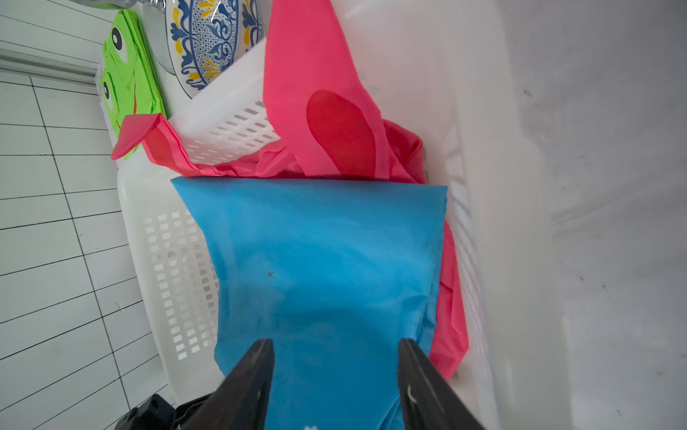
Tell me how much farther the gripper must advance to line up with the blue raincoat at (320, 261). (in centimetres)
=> 6.6
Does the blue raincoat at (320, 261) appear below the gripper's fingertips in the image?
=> No
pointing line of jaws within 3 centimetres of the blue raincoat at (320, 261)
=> Yes
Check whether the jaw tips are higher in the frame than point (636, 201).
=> No
